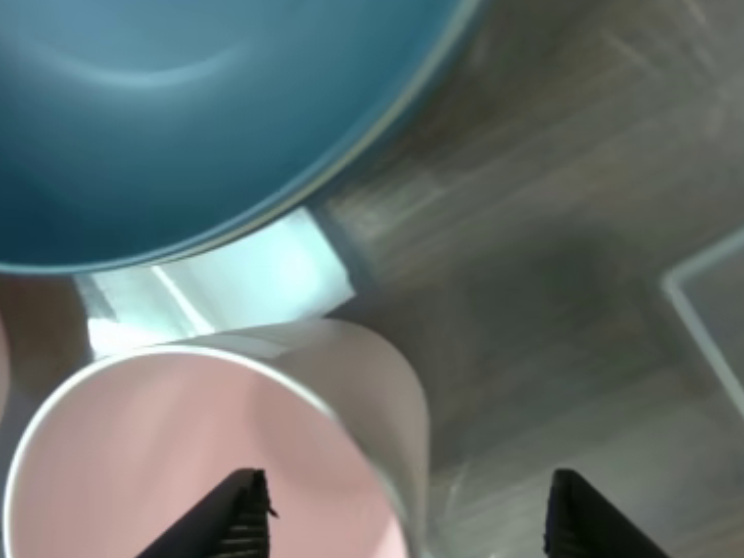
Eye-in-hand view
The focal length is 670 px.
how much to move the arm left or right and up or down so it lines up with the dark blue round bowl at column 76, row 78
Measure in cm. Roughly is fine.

Move the gripper 9 cm to the left and 4 cm up.

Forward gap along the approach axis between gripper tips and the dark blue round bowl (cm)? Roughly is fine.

11 cm from the fingertips.

